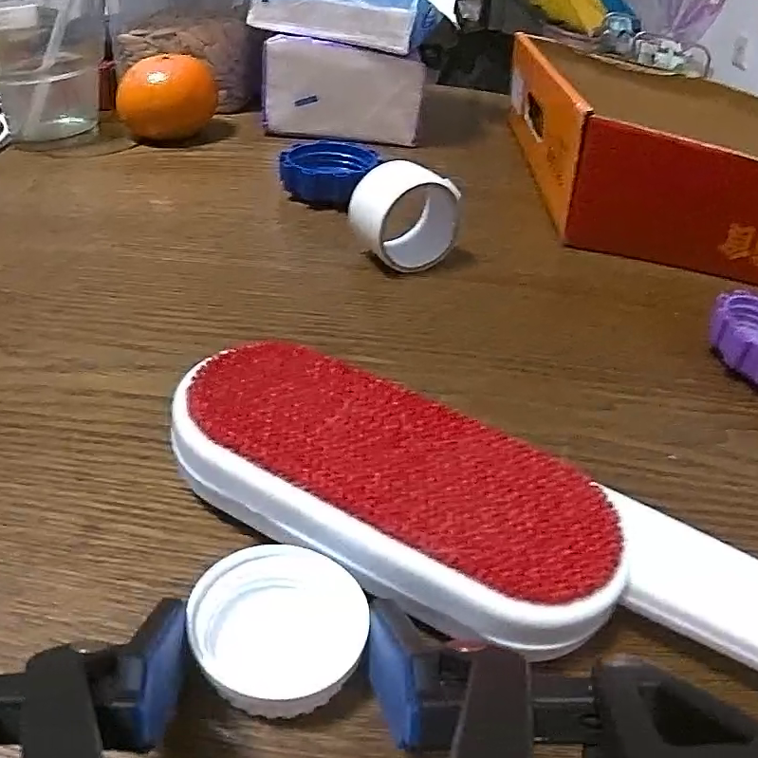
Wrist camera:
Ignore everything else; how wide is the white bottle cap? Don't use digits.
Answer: Forty millimetres.
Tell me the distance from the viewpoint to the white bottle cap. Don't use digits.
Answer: One hundred fifty-six millimetres.
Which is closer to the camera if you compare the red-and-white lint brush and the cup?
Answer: The red-and-white lint brush.
